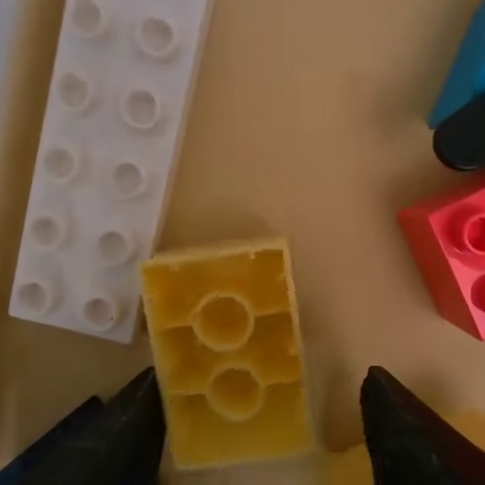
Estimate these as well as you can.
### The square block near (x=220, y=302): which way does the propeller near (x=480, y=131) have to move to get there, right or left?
left

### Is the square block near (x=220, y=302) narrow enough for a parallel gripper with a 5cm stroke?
yes

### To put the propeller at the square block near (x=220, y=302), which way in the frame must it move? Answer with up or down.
down

